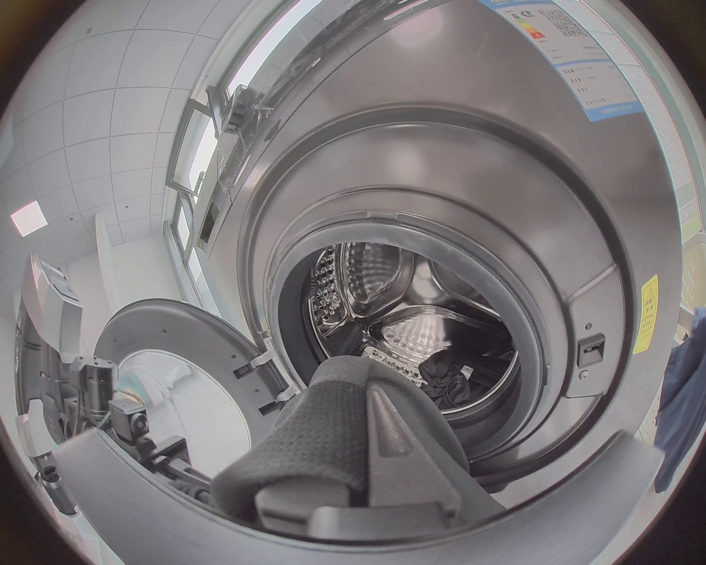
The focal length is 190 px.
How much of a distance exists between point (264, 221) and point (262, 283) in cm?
8.7

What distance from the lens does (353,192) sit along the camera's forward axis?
0.134 m

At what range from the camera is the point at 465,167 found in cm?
8.8

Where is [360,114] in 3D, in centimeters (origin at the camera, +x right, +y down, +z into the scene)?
(0.4, -11.0, 10.0)

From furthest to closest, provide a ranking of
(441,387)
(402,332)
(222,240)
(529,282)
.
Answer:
(402,332)
(441,387)
(222,240)
(529,282)

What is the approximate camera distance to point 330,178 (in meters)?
0.139

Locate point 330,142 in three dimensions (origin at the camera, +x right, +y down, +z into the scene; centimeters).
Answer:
(-1.7, -10.5, 12.3)

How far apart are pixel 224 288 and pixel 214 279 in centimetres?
4.6

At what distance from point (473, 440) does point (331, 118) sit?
0.332 m

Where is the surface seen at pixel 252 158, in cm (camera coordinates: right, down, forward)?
(-10.5, -12.8, 16.1)

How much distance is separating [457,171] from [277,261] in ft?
0.600

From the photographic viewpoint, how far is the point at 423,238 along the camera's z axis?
11.2 cm

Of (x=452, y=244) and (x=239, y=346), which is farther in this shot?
(x=239, y=346)

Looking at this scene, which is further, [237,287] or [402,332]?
[402,332]

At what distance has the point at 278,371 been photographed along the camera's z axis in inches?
11.85

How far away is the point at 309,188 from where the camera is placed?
6.00 inches

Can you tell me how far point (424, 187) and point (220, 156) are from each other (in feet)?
0.843

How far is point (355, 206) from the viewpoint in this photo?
136 mm

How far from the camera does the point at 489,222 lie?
94 millimetres

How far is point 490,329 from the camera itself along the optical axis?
36.6 centimetres

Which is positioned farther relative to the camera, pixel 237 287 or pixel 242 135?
pixel 237 287

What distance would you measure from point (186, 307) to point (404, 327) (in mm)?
477

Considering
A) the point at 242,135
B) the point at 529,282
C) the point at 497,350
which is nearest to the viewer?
the point at 529,282
